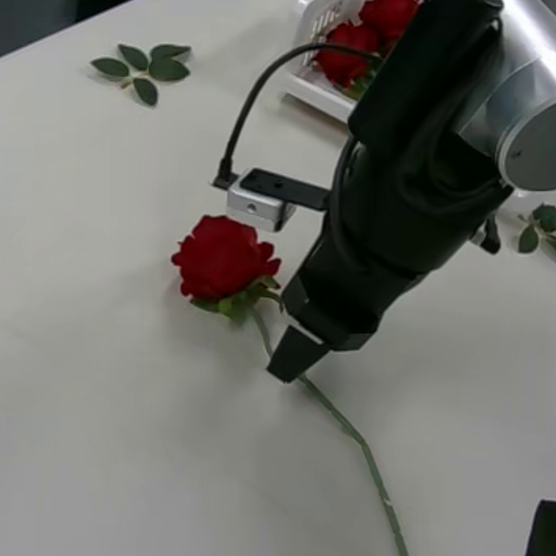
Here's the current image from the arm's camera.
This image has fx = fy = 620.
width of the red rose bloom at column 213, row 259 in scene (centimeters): 6.9
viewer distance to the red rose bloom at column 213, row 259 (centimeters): 48.7
